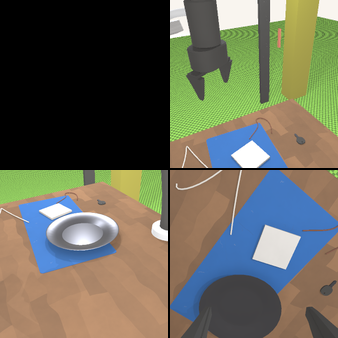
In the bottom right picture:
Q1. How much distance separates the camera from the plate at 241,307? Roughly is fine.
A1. 46 cm

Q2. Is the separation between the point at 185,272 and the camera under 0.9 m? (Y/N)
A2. Y

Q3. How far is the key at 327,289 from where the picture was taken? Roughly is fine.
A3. 45 cm

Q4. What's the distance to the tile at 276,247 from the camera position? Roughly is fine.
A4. 40 cm

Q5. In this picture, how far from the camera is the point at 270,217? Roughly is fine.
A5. 39 cm

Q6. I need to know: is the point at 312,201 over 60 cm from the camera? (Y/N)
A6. N

